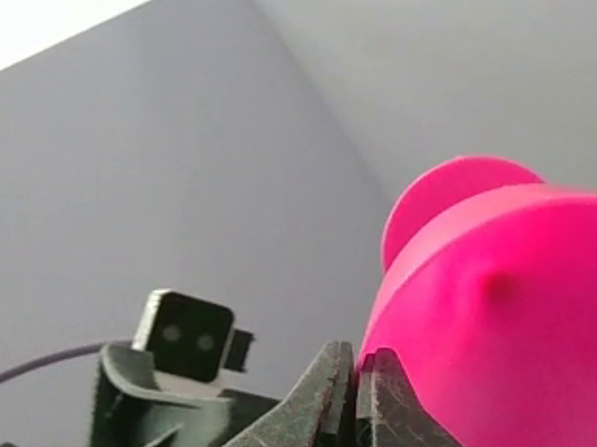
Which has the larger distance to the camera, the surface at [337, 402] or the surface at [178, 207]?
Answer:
surface at [178, 207]
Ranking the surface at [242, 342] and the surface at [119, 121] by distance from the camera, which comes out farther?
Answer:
surface at [119, 121]
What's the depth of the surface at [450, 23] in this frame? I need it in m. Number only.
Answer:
0.783
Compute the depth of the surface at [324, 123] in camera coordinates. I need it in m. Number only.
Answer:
1.002
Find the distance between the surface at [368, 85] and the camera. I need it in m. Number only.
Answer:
0.927
